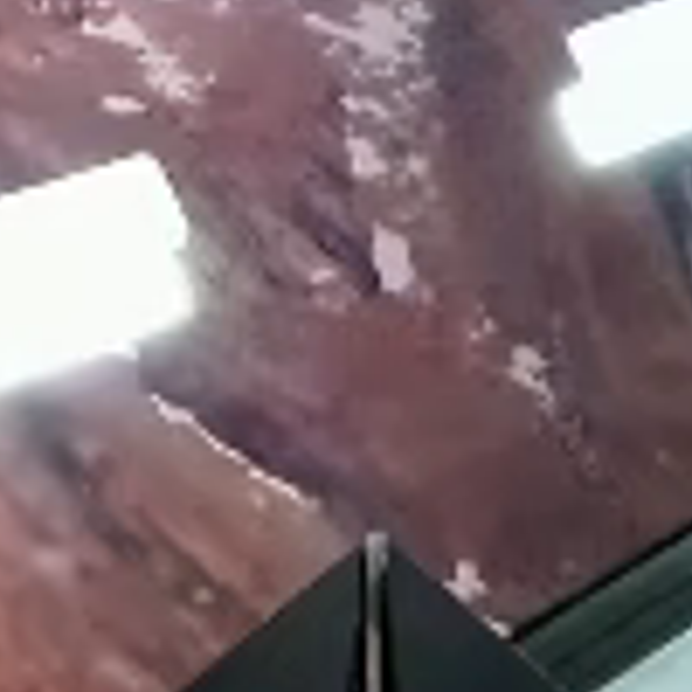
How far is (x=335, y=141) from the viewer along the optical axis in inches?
22.94

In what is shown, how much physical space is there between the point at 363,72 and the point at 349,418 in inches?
5.16

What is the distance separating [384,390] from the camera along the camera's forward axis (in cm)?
56.1

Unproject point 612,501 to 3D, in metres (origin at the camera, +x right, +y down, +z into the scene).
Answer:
(0.095, 0.056, 0.592)

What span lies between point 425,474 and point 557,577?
0.060 meters

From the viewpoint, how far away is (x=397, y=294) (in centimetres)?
57.6

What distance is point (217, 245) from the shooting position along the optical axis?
0.548 m

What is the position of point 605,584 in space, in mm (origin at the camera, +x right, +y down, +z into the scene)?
(90, 83, 578)

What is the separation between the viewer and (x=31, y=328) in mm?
508

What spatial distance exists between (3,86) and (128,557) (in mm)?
155

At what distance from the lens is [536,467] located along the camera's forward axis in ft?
1.909

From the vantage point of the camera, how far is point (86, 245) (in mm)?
526

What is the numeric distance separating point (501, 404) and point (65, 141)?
0.175 m

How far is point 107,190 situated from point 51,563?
0.406 ft

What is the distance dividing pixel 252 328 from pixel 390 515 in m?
0.077

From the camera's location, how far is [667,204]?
0.649m

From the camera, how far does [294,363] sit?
54.8 cm

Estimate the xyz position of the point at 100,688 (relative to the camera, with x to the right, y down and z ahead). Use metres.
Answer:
(-0.072, 0.100, 0.484)
